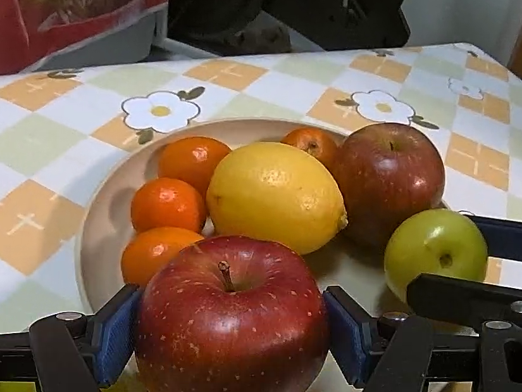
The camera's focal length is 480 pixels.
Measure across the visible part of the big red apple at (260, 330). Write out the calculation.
Actual span ~ 5.3 cm
Edges: (136, 330), (329, 330)
Span in pixels = 329 - 136 = 193 px
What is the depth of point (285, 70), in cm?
40.9
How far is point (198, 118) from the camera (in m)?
0.336
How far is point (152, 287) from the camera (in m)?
0.132
